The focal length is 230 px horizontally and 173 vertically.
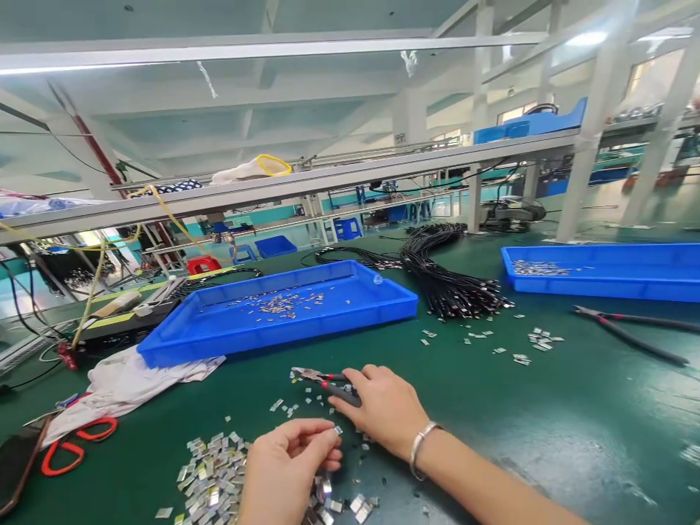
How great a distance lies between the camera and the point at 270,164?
1.407 feet

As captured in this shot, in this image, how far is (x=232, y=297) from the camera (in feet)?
2.30

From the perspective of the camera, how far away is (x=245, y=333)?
0.41 metres

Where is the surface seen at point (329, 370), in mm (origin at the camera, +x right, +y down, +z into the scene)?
(-38, 244, 395)

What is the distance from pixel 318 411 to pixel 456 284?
1.383ft

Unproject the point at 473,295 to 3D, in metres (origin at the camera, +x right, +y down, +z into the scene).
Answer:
(0.250, 0.092, 0.539)

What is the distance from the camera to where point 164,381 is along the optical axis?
35.9 centimetres

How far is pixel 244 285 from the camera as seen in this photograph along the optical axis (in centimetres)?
72.2

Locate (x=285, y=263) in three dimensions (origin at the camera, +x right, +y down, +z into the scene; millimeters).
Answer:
(-313, 5, 1071)

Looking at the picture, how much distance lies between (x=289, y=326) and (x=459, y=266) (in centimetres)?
82.9

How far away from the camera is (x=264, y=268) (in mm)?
1055

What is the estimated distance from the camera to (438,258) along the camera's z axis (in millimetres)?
1122

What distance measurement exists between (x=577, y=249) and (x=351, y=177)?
0.66 metres

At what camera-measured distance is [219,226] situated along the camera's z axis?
0.50 metres

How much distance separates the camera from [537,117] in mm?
795

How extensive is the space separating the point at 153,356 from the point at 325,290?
45.6 cm

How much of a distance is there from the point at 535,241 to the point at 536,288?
499mm

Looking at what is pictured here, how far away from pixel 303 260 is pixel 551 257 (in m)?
0.83
